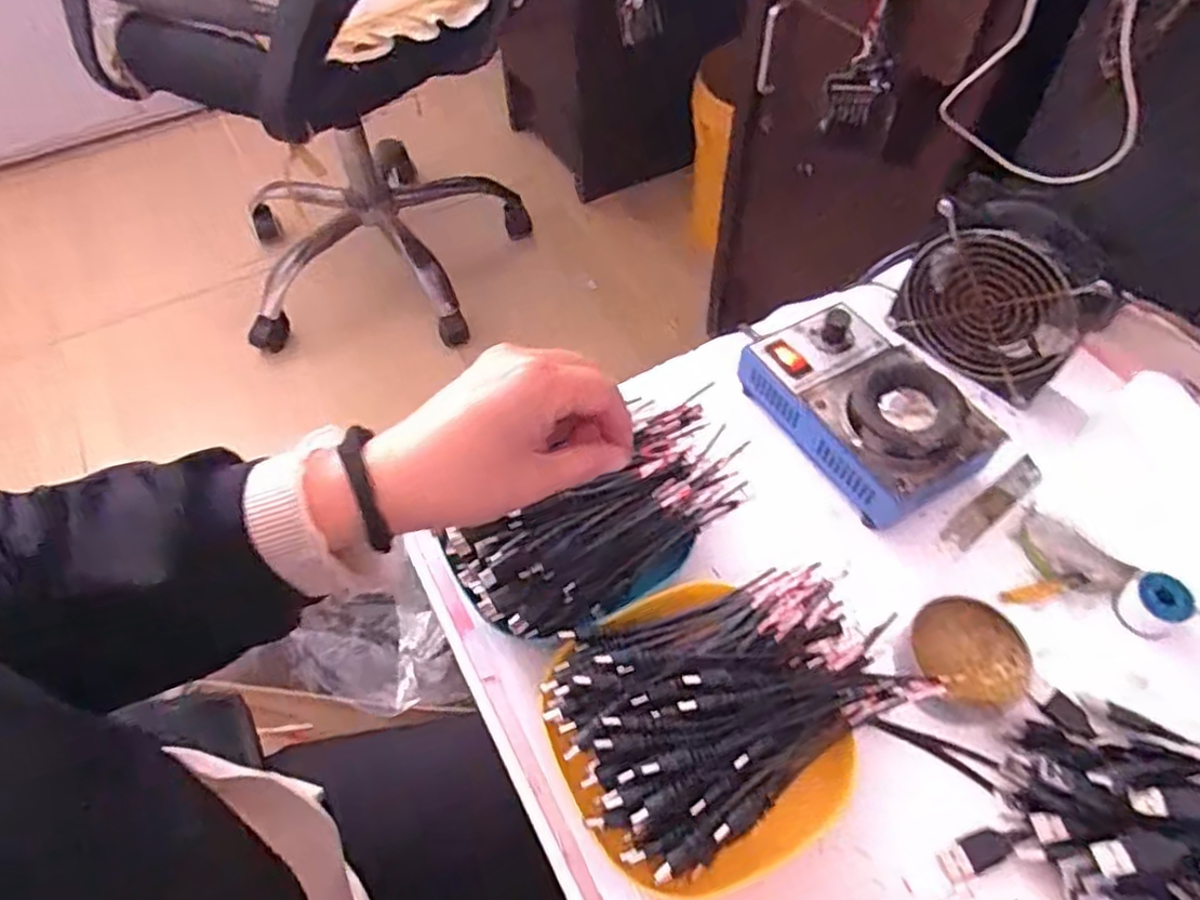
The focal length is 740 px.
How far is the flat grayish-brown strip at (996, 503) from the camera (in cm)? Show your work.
Opposite edges: (946, 544), (1036, 465)
True size: about 7.8 cm
Size in the image = sqrt((1036 - 946)^2 + (544 - 465)^2) = 120 px
Distance from the camera = focal length * true size / size in the image = 740 * 7.8 / 120 = 48.1 cm
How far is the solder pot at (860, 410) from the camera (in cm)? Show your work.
Opposite edges: (793, 323), (946, 491)
True size: about 14.9 cm
Size in the image = sqrt((946 - 793)^2 + (491 - 323)^2) = 227 px
Distance from the camera = focal length * true size / size in the image = 740 * 14.9 / 227 = 48.6 cm
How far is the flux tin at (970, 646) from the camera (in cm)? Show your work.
Opposite edges: (910, 652), (1030, 652)
True size: about 6.6 cm
Size in the image = 1030 - 910 = 120 px
Distance from the camera = focal length * true size / size in the image = 740 * 6.6 / 120 = 40.7 cm
